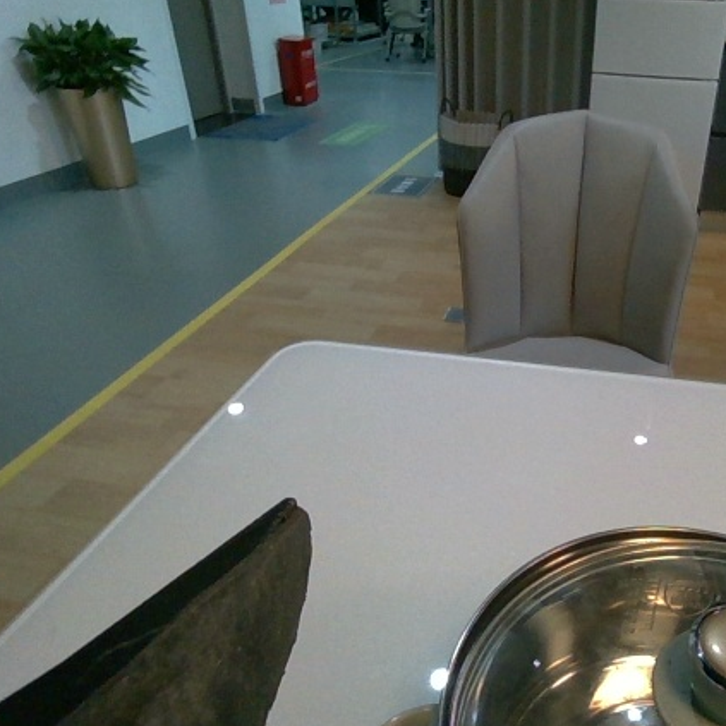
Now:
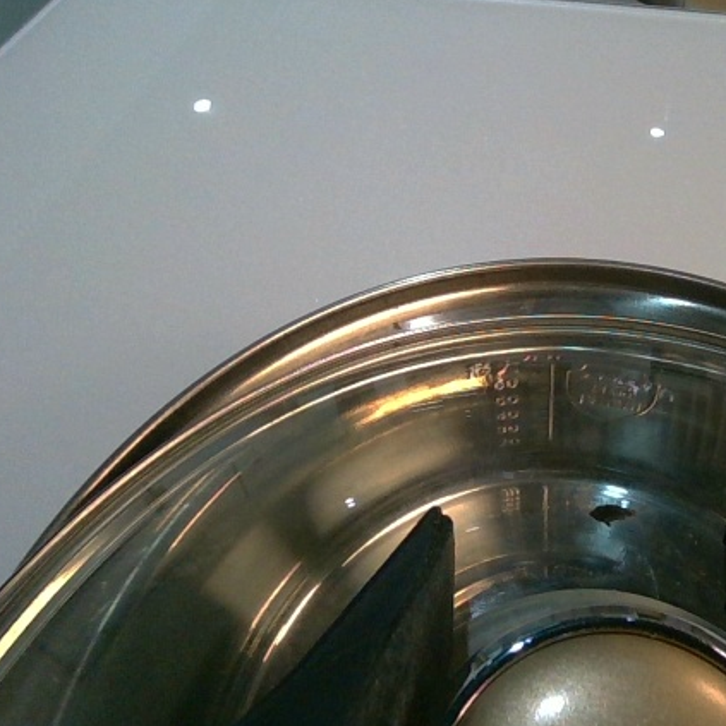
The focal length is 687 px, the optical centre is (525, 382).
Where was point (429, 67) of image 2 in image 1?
[521, 411]
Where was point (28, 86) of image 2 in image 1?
[255, 417]
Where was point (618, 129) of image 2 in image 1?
[650, 453]
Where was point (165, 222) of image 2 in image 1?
[359, 507]
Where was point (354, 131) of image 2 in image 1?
[477, 451]
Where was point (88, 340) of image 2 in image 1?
[319, 583]
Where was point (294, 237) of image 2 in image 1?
[447, 519]
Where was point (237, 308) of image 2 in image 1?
[416, 564]
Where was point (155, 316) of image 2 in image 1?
[362, 568]
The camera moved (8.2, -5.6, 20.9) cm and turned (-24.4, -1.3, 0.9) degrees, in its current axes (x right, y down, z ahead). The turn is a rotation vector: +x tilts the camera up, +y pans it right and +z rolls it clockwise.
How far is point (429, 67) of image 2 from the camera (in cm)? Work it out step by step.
Match in image 1: (521, 411)
Lens distortion: small
Without the rotation = (521, 411) rotated by (24.4, 1.3, -0.9) degrees = (535, 105)
Disparity in x = 535 − 429 = 106 px
Pixels from centre = 535 − 525 = 10 px
Depth = (focal length × move right − pixels from centre × move ahead) ÷ disparity = (687 × 8.2 − 10 × 20.9) ÷ 106 = (5633.4 − 209) ÷ 106 = 5424.4 ÷ 106 = 51.2 cm
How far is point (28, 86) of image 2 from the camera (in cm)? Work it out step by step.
Match in image 1: (255, 417)
Lens distortion: small
Without the rotation = (255, 417) rotated by (24.4, 1.3, -0.9) degrees = (253, 117)
Disparity in x = 253 − 28 = 225 px
Pixels from centre = 253 − 525 = -272 px
Depth = (focal length × move right − pixels from centre × move ahead) ÷ disparity = (687 × 8.2 − (-272) × 20.9) ÷ 225 = (5633.4 − (-5684.8)) ÷ 225 = 11318.2 ÷ 225 = 50.3 cm
